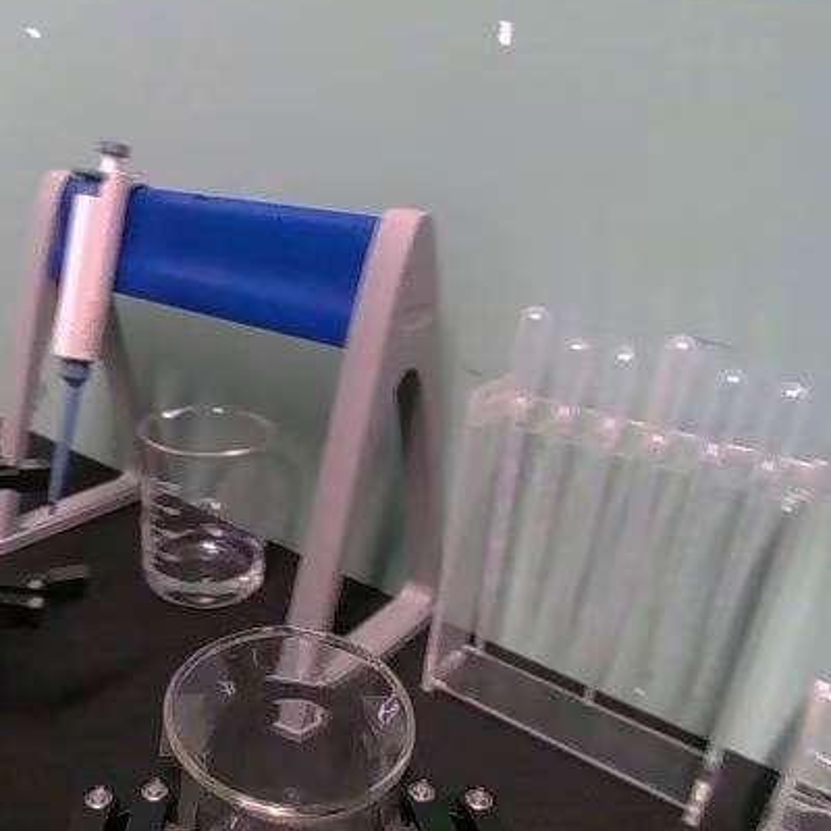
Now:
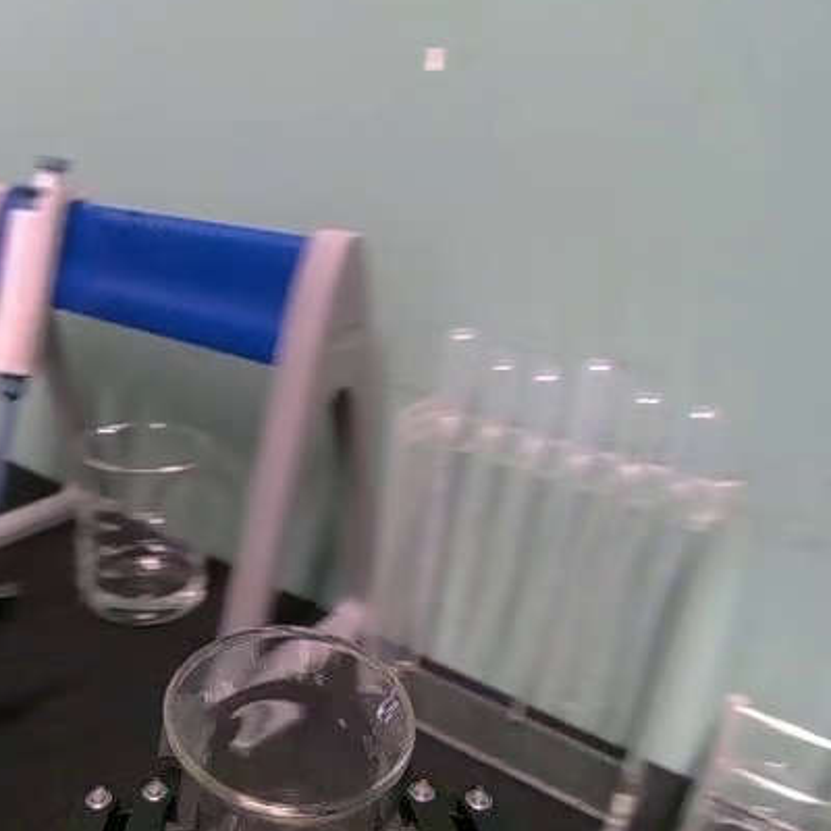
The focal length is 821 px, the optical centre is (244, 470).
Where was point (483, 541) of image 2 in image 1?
[552, 523]
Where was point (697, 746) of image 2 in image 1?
[780, 733]
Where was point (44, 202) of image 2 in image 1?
[106, 187]
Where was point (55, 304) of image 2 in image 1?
[116, 289]
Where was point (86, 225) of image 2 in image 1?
[150, 209]
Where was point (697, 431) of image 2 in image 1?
[783, 409]
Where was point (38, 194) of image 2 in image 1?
[101, 179]
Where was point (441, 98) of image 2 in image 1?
[512, 72]
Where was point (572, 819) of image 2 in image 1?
[645, 807]
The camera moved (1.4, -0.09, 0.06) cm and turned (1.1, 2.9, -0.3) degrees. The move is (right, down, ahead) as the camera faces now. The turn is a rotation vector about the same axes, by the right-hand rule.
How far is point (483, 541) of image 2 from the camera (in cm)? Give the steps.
Match in image 1: (552, 523)
Lens distortion: small
With the camera's turn undone = (552, 523) rotated by (-1.1, -2.9, 0.3) degrees = (506, 539)
Disparity in x = 506 - 483 = 23 px
Pixels from centre = 506 - 244 = 262 px
Depth = (focal length × move right - pixels from centre × move ahead) / disparity = (821 × 1.4 - 262 × 0.06) / 23 = (1149.4 - 15.72) / 23 = 1133.68 / 23 = 49.3 cm
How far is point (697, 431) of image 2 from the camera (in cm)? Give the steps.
Match in image 1: (783, 409)
Lens distortion: small
With the camera's turn undone = (783, 409) rotated by (-1.1, -2.9, 0.3) degrees = (725, 429)
Disparity in x = 725 - 697 = 28 px
Pixels from centre = 725 - 244 = 481 px
Depth = (focal length × move right - pixels from centre × move ahead) / disparity = (821 × 1.4 - 481 × 0.06) / 28 = (1149.4 - 28.86) / 28 = 1120.54 / 28 = 40.0 cm
